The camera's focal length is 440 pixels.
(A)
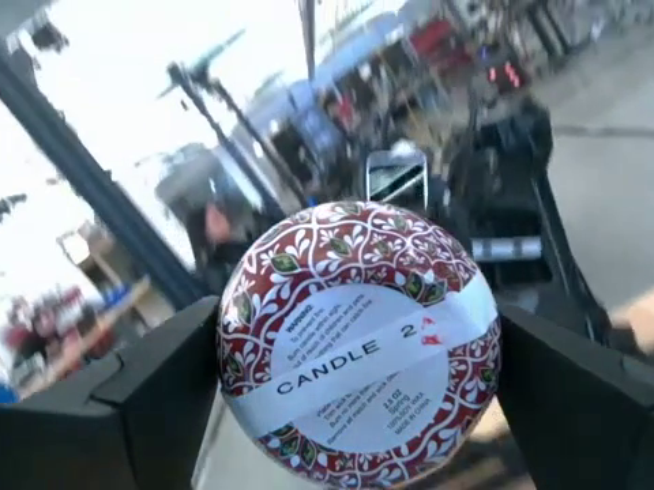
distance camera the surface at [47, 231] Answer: 12.0 feet.
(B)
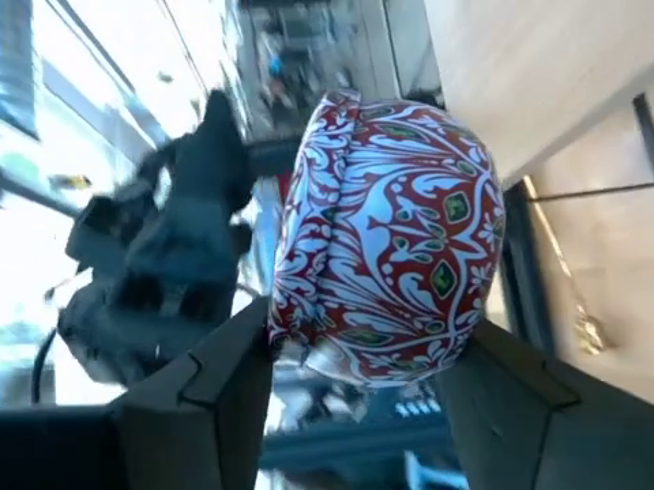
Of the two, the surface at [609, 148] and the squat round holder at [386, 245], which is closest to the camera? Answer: The squat round holder at [386, 245].
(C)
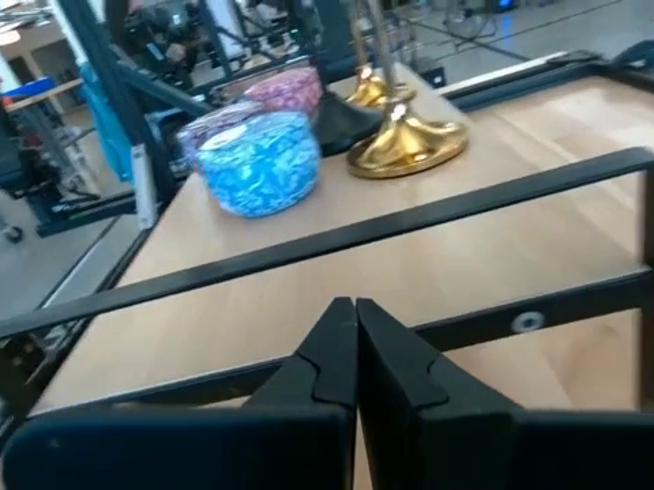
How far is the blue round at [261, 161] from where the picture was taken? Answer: 0.7 feet.
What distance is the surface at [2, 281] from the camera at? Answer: 10.2 feet.
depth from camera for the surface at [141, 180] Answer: 2.4 feet.
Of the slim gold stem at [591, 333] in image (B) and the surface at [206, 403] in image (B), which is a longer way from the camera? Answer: The slim gold stem at [591, 333] in image (B).
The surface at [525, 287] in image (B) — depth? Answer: 1.7 feet.
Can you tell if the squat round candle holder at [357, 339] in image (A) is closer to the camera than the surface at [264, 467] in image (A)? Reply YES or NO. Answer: YES.
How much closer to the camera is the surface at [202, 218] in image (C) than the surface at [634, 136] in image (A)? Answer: 9.1 feet.
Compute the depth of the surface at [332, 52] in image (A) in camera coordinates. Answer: 15.3 feet.
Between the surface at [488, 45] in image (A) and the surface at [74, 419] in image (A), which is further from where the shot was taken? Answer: The surface at [488, 45] in image (A).
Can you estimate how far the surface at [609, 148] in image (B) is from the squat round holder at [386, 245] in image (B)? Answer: 1.3 feet.
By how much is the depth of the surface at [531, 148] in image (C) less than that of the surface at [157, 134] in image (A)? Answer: 10.3 feet.
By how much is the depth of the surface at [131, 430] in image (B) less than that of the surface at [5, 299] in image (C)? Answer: 9.0 feet.
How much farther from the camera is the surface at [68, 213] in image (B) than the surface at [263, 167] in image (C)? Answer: 6.7 feet.
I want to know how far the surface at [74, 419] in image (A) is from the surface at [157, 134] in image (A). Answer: 13.1 feet.
